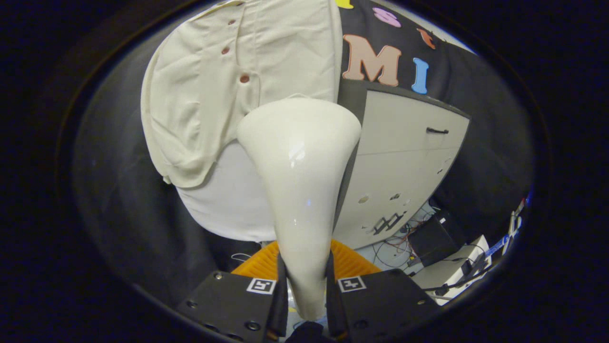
Operator: How do the spot at 178,156 and the spot at 335,264 compare, which is closer to the camera?
Robot: the spot at 335,264
Operator: Could you estimate how far the spot at 404,100 is from the camera? No need to be exact.
Robot: ~22 centimetres
Operator: Say the depth of the spot at 359,111. No need to be exact.
Robot: ~23 centimetres
Operator: Which one is less deep in the scene, the spot at 393,260 or the spot at 406,138?
Robot: the spot at 406,138
Operator: Guess how far the spot at 364,174 is from the lens. No need to be exact.
Robot: ~34 centimetres
